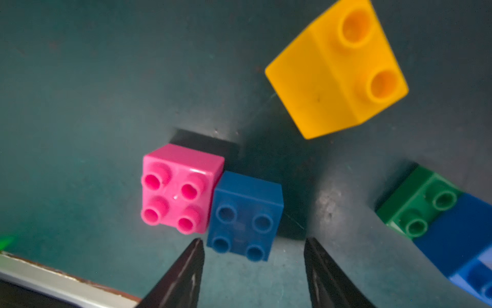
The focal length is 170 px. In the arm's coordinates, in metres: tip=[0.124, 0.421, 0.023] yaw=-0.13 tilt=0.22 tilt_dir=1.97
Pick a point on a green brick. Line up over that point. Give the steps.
Green brick: pixel (420, 210)
Where the gripper would land: (251, 233)
Gap right in the image ≈ 0.082 m
Gap up in the image ≈ 0.027 m
Image right, in the arm's axes = (cos(yaw), sin(yaw)) = (cos(-0.13), sin(-0.13)) = (0.992, -0.130)
Image up, in the arm's axes = (-sin(yaw), cos(yaw)) = (0.130, 0.992)
Move = gap right × image right + gap up × image up = 0.082 × (0.992, -0.130) + 0.027 × (0.130, 0.992) = (0.085, 0.016) m
Goal = tip + move = (0.124, 0.421) + (0.085, 0.016) = (0.209, 0.437) m
Length of the move = √(0.085² + 0.016²) = 0.086 m
Lined up to begin with (within 0.02 m)? 0.086 ≥ 0.02, so no
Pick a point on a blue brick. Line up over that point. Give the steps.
Blue brick: pixel (245, 216)
Where the gripper would land: (251, 233)
Gap right in the image ≈ -0.001 m
Gap up in the image ≈ 0.027 m
Image right, in the arm's axes = (cos(yaw), sin(yaw)) = (cos(-0.13), sin(-0.13)) = (0.992, -0.130)
Image up, in the arm's axes = (-sin(yaw), cos(yaw)) = (0.130, 0.992)
Move = gap right × image right + gap up × image up = -0.001 × (0.992, -0.130) + 0.027 × (0.130, 0.992) = (0.003, 0.027) m
Goal = tip + move = (0.124, 0.421) + (0.003, 0.027) = (0.127, 0.448) m
Length of the move = √(0.003² + 0.027²) = 0.027 m
Lined up to begin with (within 0.02 m)? 0.027 ≥ 0.02, so no
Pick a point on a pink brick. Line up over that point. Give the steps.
Pink brick: pixel (181, 189)
Where the gripper would land: (251, 233)
Gap right in the image ≈ -0.028 m
Gap up in the image ≈ 0.039 m
Image right, in the arm's axes = (cos(yaw), sin(yaw)) = (cos(-0.13), sin(-0.13)) = (0.992, -0.130)
Image up, in the arm's axes = (-sin(yaw), cos(yaw)) = (0.130, 0.992)
Move = gap right × image right + gap up × image up = -0.028 × (0.992, -0.130) + 0.039 × (0.130, 0.992) = (-0.023, 0.042) m
Goal = tip + move = (0.124, 0.421) + (-0.023, 0.042) = (0.101, 0.463) m
Length of the move = √((-0.023)² + 0.042²) = 0.048 m
Lined up to begin with (within 0.02 m)? 0.048 ≥ 0.02, so no
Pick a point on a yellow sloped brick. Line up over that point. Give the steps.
Yellow sloped brick: pixel (335, 72)
Where the gripper would land: (251, 233)
Gap right in the image ≈ 0.029 m
Gap up in the image ≈ 0.082 m
Image right, in the arm's axes = (cos(yaw), sin(yaw)) = (cos(-0.13), sin(-0.13)) = (0.992, -0.130)
Image up, in the arm's axes = (-sin(yaw), cos(yaw)) = (0.130, 0.992)
Move = gap right × image right + gap up × image up = 0.029 × (0.992, -0.130) + 0.082 × (0.130, 0.992) = (0.039, 0.078) m
Goal = tip + move = (0.124, 0.421) + (0.039, 0.078) = (0.163, 0.499) m
Length of the move = √(0.039² + 0.078²) = 0.087 m
Lined up to begin with (within 0.02 m)? 0.087 ≥ 0.02, so no
